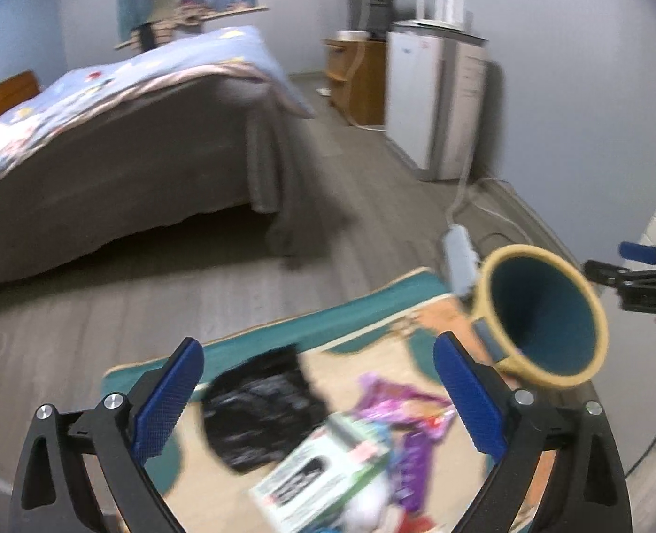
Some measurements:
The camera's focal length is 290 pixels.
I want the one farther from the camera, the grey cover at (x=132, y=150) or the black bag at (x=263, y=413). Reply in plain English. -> Of the grey cover at (x=132, y=150) and the black bag at (x=263, y=413), the one sitting further away is the grey cover.
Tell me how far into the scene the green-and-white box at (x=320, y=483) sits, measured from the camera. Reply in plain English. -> From the viewpoint of this photo, the green-and-white box at (x=320, y=483) is 20.6 cm away.
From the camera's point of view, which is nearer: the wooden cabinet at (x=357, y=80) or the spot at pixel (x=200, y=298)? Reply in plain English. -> Checking the wooden cabinet at (x=357, y=80) against the spot at pixel (x=200, y=298), the one with less depth is the spot at pixel (x=200, y=298).
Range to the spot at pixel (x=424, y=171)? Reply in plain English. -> The spot at pixel (x=424, y=171) is at a depth of 101.8 cm.
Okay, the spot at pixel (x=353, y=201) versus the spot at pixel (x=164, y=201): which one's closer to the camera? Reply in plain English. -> Between the spot at pixel (x=164, y=201) and the spot at pixel (x=353, y=201), the nearer to the camera turns out to be the spot at pixel (x=164, y=201).
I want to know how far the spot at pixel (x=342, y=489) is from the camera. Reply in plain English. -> The camera sees the spot at pixel (x=342, y=489) at a depth of 19.5 cm.
